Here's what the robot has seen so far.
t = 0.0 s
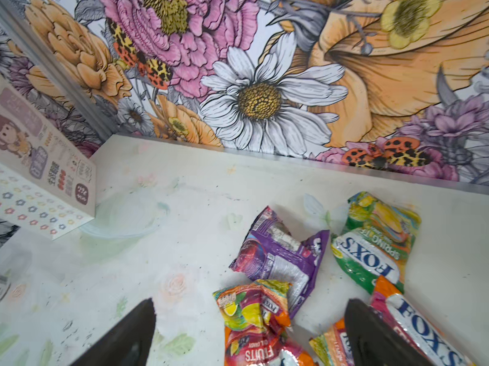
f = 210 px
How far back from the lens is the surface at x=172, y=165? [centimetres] 58.4 centimetres.
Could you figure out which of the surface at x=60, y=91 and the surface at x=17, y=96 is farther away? The surface at x=60, y=91.
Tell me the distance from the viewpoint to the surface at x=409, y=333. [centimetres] 23.7 centimetres.
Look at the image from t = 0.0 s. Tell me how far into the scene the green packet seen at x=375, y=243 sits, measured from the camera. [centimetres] 28.9 centimetres.
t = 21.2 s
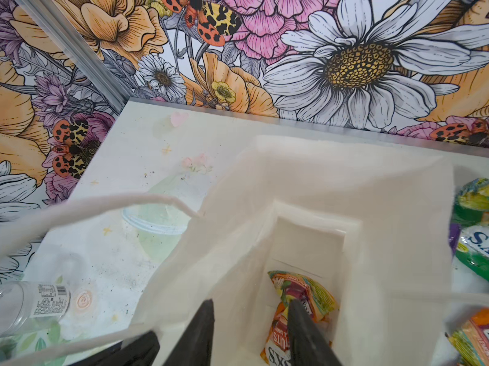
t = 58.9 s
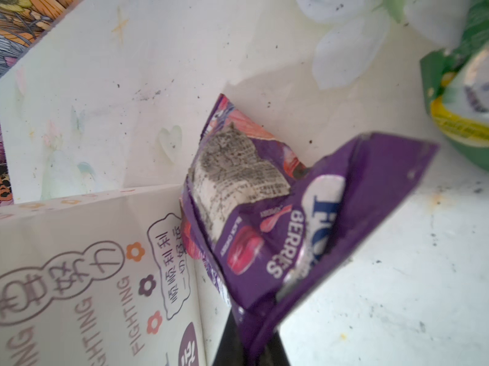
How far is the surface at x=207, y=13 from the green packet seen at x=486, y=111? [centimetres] 18.3 centimetres.
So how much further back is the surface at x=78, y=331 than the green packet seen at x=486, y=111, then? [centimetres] 3.8 centimetres.
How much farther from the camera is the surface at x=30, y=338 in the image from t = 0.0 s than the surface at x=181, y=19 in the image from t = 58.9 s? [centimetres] 19.7 centimetres.
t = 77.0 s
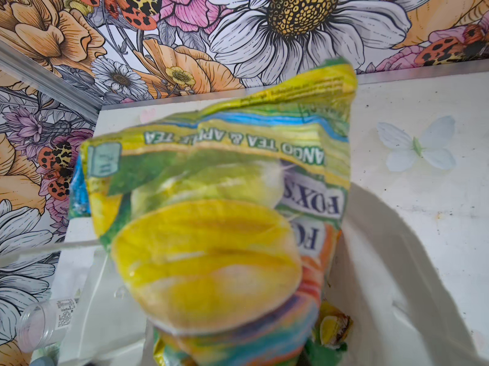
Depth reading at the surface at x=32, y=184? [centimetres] 53.8 centimetres.
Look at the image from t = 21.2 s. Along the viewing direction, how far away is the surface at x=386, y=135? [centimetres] 44.4 centimetres.
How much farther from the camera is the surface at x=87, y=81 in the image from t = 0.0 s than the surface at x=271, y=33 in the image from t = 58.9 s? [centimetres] 49.8 centimetres.
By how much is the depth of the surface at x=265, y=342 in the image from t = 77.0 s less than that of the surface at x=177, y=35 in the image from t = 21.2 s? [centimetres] 36.7 centimetres.
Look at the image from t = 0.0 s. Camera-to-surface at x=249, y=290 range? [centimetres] 29.4 centimetres.
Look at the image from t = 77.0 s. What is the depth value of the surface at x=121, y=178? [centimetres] 6.8 centimetres.
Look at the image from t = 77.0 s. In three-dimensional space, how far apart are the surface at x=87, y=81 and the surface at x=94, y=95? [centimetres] 6.2 centimetres.
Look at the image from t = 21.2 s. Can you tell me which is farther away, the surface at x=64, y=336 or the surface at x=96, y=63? The surface at x=96, y=63.
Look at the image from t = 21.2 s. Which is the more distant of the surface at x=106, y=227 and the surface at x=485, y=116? The surface at x=106, y=227.
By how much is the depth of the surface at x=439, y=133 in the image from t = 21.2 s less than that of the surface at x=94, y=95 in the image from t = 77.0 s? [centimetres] 20.7 centimetres.
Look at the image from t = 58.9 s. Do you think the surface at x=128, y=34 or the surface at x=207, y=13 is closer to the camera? The surface at x=207, y=13.
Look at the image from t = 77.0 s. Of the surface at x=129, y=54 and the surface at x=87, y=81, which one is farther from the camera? The surface at x=87, y=81.
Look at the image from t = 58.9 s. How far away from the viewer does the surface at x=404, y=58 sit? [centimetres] 10.9 centimetres.
